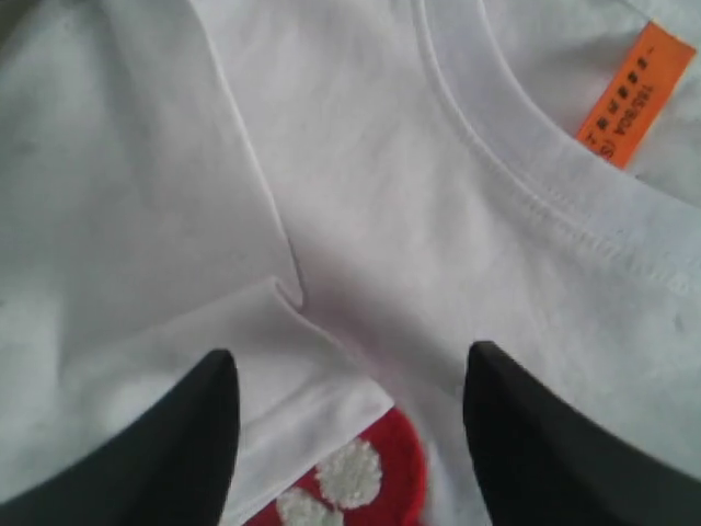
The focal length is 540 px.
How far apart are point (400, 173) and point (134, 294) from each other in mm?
86

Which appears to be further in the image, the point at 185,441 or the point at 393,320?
the point at 393,320

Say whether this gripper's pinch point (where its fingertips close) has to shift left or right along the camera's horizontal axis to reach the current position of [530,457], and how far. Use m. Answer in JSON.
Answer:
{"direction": "right", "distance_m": 0.024}

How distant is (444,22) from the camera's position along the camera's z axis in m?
0.156

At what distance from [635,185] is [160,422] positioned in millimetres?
122

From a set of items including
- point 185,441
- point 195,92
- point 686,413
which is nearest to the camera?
point 185,441

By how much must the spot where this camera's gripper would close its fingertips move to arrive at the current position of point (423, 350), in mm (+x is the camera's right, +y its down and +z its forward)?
(18, -5, 23)

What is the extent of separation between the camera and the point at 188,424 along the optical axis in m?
0.084

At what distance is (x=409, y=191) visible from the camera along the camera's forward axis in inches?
5.96

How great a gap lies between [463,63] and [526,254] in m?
0.057

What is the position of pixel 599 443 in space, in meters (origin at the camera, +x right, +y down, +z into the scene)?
(0.036, 0.029, 0.079)

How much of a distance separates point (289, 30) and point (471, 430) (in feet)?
0.420

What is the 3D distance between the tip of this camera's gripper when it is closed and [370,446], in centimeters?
3.0

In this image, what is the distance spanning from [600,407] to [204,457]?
3.88 inches

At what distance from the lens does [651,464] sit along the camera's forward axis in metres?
0.071

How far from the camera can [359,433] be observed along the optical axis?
14.3cm

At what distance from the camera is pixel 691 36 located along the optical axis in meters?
0.142

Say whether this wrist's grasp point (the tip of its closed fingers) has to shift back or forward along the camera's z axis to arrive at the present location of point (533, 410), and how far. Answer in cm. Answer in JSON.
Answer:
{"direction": "back", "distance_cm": 3.3}

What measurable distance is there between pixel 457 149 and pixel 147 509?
0.383ft

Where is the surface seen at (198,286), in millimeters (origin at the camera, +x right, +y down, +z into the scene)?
(-44, 13, 157)

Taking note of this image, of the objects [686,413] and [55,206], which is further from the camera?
[55,206]

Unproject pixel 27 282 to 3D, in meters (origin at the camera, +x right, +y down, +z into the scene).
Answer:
(-0.096, 0.012, 0.164)

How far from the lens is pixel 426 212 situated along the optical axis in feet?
0.491

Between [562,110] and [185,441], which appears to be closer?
[185,441]

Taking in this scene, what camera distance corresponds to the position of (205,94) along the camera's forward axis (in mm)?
166

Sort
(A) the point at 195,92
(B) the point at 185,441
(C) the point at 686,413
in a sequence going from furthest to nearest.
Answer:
(A) the point at 195,92, (C) the point at 686,413, (B) the point at 185,441

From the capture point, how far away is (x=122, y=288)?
0.161 meters
